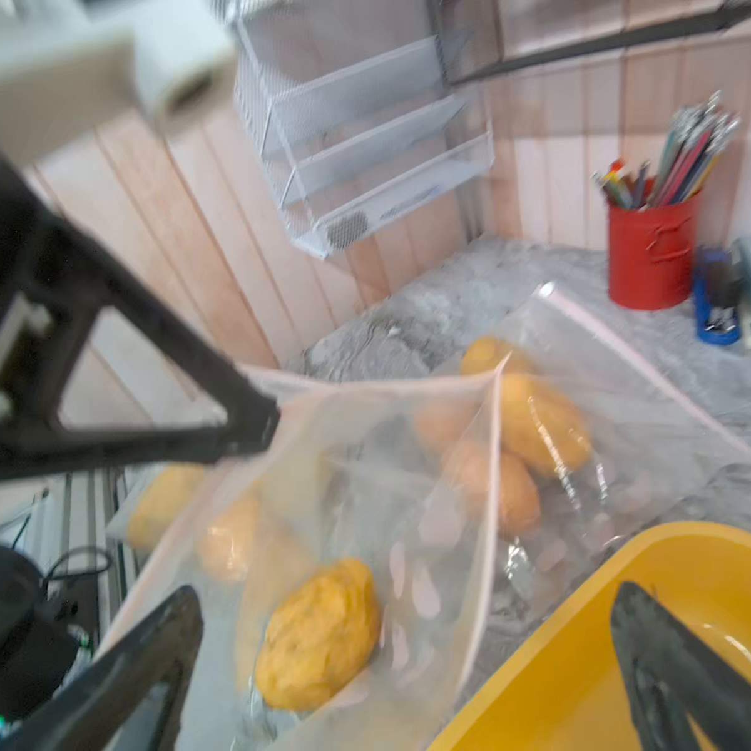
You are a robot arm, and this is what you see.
<question>To bring the potato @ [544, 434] within the gripper's grasp, should the gripper travel toward the camera image's right side?</question>
<answer>yes</answer>
<question>Does the potato fall inside the left half of the frame?</question>
<answer>no</answer>
